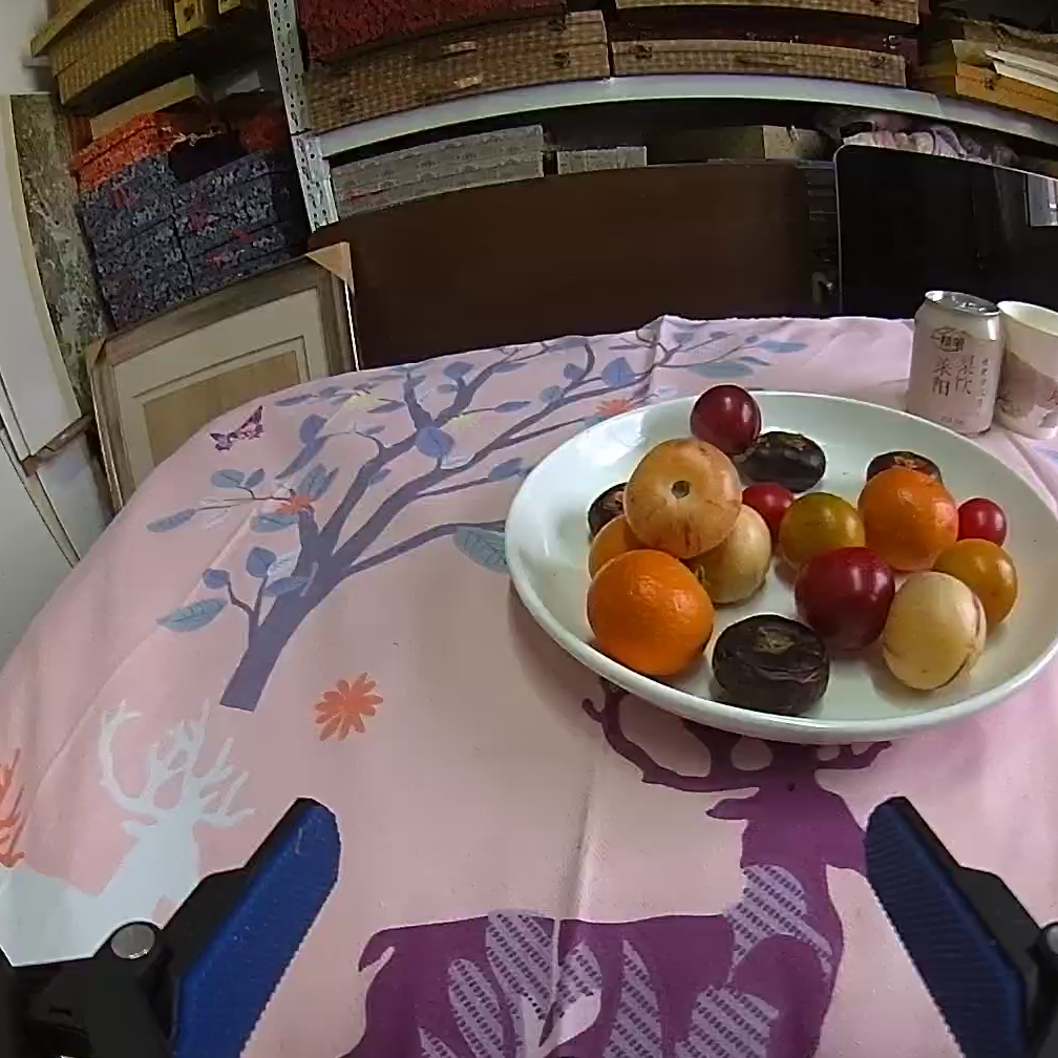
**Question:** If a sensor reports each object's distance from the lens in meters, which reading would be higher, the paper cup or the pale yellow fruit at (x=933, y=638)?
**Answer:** The paper cup

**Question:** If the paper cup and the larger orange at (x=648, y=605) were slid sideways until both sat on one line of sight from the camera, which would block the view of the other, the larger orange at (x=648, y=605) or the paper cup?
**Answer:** The larger orange

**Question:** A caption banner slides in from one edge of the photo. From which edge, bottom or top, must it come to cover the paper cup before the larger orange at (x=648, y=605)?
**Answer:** Top

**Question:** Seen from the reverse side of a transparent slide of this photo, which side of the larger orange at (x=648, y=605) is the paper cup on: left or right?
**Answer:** Left

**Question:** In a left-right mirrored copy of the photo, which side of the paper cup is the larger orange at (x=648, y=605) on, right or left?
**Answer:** Right

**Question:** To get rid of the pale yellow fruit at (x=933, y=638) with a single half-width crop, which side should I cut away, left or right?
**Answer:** Right

